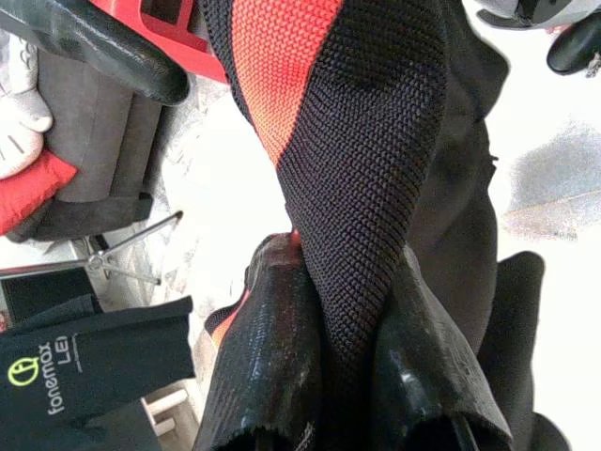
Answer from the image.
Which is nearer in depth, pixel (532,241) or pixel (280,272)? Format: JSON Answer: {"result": "pixel (280,272)"}
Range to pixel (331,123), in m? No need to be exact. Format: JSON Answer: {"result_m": 0.06}
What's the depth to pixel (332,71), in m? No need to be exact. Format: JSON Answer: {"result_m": 0.06}
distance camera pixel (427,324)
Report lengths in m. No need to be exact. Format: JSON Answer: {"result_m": 0.06}
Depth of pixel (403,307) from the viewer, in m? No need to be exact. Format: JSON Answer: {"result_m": 0.06}
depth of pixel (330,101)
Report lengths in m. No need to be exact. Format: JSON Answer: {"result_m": 0.06}
